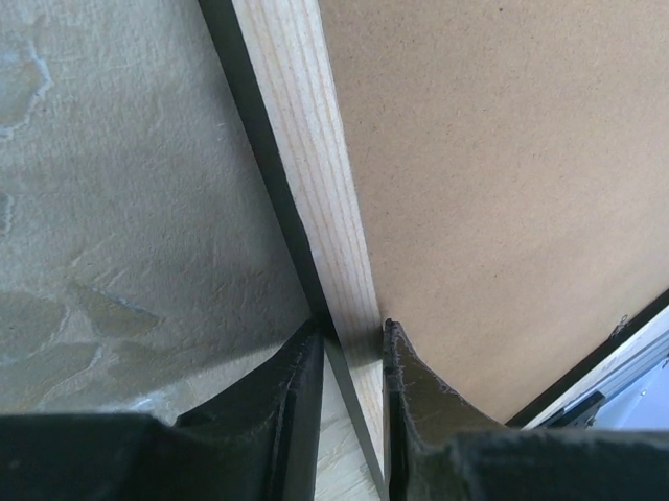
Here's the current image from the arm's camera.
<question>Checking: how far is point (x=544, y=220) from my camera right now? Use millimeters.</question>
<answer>Seen from the camera, point (x=544, y=220) lies at a depth of 192mm.</answer>
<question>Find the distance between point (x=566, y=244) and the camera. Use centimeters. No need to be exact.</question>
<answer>From the viewpoint of this photo, point (x=566, y=244) is 22cm away.</answer>
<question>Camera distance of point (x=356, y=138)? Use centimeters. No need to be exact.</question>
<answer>The camera is separated from point (x=356, y=138) by 12cm.</answer>
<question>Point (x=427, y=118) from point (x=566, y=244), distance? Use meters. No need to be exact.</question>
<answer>The straight-line distance between point (x=427, y=118) and point (x=566, y=244) is 0.13m.</answer>
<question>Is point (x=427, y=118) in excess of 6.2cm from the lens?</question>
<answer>yes</answer>
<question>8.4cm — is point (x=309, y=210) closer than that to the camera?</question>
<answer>no</answer>
